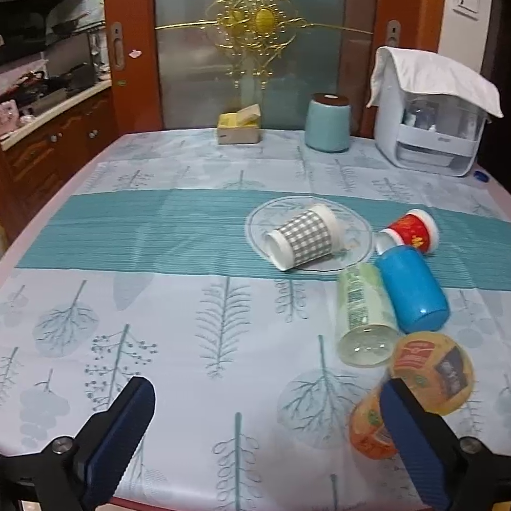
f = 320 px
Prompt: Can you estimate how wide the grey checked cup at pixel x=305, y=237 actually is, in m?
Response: approximately 0.07m

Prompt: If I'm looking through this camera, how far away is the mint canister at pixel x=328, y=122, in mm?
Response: approximately 720mm

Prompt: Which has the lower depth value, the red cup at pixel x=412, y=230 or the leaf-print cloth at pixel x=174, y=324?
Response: the leaf-print cloth

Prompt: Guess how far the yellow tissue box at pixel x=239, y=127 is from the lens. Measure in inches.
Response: approximately 30in

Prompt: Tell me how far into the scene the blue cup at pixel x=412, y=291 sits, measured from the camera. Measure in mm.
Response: approximately 362mm

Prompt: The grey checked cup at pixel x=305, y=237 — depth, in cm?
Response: approximately 42cm

